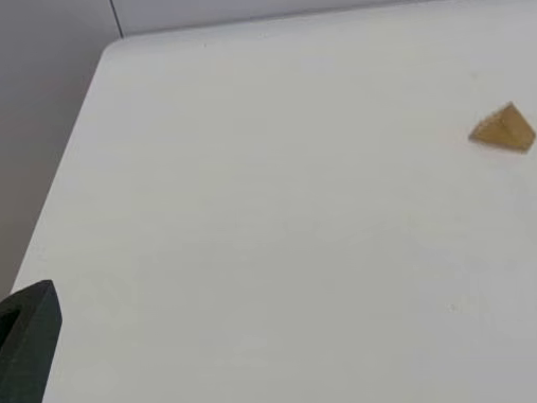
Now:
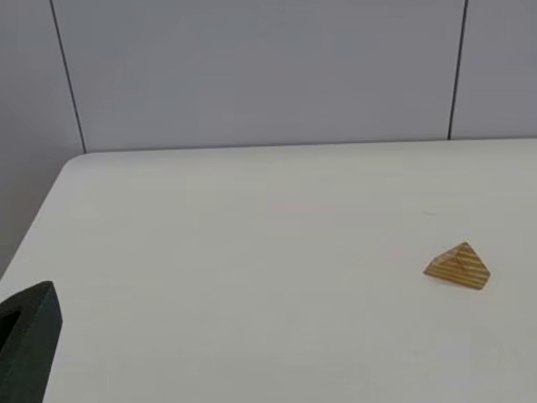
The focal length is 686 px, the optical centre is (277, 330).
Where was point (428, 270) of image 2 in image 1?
[472, 136]
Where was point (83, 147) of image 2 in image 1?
[119, 30]
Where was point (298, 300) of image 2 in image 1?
[342, 175]
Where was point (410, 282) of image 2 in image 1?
[454, 149]
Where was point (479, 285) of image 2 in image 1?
[524, 148]
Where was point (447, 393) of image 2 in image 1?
[490, 258]
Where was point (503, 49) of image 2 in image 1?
out of view
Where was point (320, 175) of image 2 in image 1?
[360, 42]
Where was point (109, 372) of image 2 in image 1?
[166, 256]
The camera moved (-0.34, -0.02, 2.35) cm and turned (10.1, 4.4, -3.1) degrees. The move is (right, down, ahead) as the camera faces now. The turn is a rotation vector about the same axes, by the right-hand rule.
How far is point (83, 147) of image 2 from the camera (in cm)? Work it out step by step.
In image 1: (119, 30)
Lens distortion: small
With the camera's turn undone = (119, 30) rotated by (-10.1, -4.4, 3.1) degrees = (86, 152)
Disparity in y = 152 - 147 = 5 px, too small to triangulate
Depth by eye ≈ 73.2 cm
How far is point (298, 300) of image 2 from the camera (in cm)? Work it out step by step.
In image 1: (342, 175)
Lens distortion: small
With the camera's turn undone = (342, 175) rotated by (-10.1, -4.4, 3.1) degrees = (293, 301)
Disparity in x = 293 - 298 = -5 px, too small to triangulate
Depth by eye ≈ 52.3 cm
